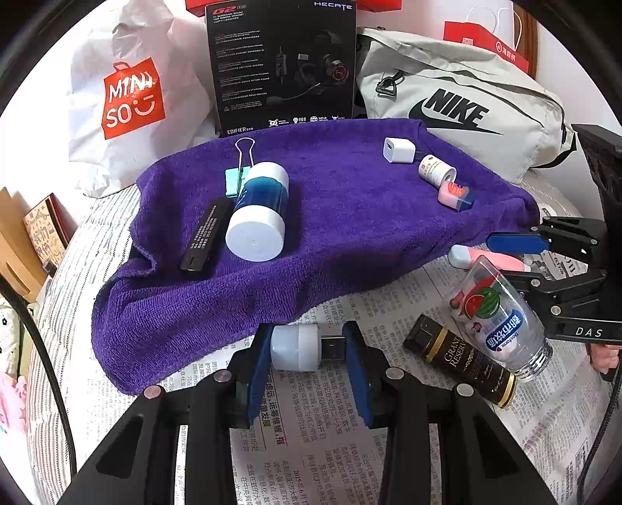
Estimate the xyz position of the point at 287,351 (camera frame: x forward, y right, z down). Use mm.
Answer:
(101, -9, 36)

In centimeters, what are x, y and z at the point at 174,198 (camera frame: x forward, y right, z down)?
(19.2, -12.4, -6.7)

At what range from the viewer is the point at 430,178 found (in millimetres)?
203

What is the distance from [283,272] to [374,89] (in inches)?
13.92

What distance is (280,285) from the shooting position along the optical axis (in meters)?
0.109

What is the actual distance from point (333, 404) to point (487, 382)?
8.3cm

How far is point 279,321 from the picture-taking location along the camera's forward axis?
12.2 centimetres

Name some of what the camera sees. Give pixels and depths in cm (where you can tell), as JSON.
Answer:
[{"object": "white Miniso bag", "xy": [128, 97]}, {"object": "grey Nike bag", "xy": [467, 105], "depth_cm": 21.8}, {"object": "grey-striped sheet", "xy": [78, 249]}, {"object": "purple towel", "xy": [331, 218], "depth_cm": 17.7}, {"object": "USB lamp", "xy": [299, 349], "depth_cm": 10.1}, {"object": "black headset box", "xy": [284, 66], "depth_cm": 23.9}]

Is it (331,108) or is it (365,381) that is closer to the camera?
(365,381)

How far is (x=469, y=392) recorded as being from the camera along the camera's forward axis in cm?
6.0

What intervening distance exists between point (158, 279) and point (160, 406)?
0.083 metres

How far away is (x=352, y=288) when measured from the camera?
0.132 m

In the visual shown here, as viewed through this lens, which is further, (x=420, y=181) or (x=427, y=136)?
(x=427, y=136)

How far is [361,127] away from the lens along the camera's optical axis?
10.13 inches

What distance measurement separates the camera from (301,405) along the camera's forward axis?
0.101m

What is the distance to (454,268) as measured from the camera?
0.150 meters

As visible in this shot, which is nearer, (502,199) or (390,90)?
(502,199)
